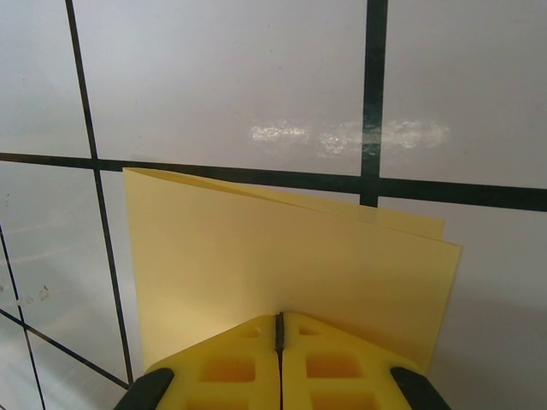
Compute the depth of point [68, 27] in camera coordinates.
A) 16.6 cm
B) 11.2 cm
B)

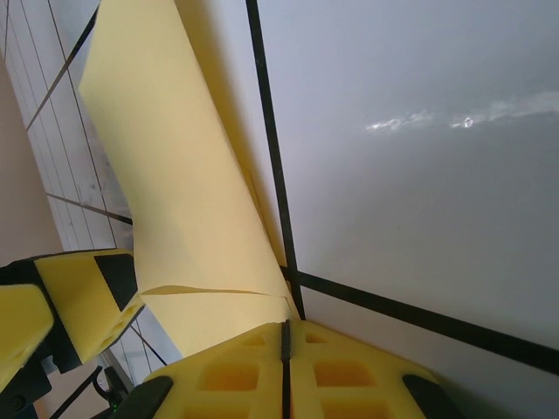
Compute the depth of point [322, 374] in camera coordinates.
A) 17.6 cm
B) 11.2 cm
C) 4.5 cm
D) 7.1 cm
D)

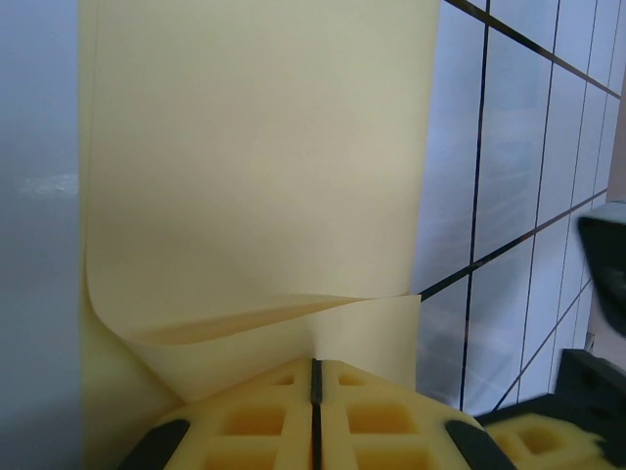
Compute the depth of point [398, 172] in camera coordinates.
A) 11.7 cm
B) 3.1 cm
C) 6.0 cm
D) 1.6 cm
A)

